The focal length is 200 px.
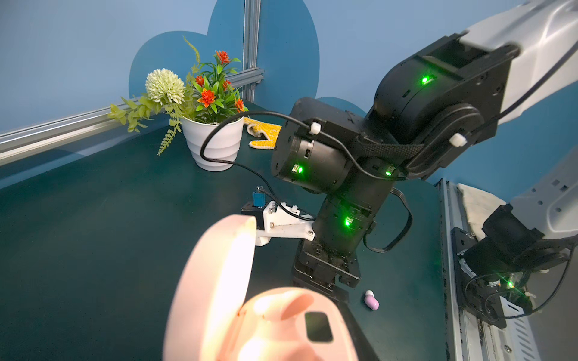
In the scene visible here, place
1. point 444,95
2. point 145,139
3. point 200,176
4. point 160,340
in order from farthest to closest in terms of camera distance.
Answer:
point 145,139 → point 200,176 → point 160,340 → point 444,95

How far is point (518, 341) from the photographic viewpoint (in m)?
0.325

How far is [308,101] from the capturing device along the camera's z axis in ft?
0.539

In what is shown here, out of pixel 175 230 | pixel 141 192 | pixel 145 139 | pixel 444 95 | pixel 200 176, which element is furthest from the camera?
pixel 145 139

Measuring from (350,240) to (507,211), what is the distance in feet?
1.061

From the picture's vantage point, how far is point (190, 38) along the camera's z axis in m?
0.505

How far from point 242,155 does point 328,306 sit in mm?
481

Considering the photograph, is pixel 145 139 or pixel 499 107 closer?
pixel 499 107

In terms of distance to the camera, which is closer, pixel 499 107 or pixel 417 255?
pixel 499 107

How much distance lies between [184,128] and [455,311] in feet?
1.860

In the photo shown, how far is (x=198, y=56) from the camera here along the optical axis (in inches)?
13.04

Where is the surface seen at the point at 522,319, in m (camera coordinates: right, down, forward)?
(0.417, 0.191, 0.353)

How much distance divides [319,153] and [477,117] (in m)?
0.109

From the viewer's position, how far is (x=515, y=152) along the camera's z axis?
51.9 cm

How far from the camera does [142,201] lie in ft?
1.221

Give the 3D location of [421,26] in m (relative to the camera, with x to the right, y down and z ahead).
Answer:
(0.320, -0.383, 0.477)

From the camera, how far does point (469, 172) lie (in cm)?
58.7

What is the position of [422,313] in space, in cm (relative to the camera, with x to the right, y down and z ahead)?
(22.6, 17.1, 33.1)

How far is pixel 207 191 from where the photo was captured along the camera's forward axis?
416mm

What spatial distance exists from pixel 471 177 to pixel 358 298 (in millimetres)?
543

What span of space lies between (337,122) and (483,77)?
10.0 centimetres

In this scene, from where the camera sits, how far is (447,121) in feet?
0.476

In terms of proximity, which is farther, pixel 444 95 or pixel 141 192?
pixel 141 192
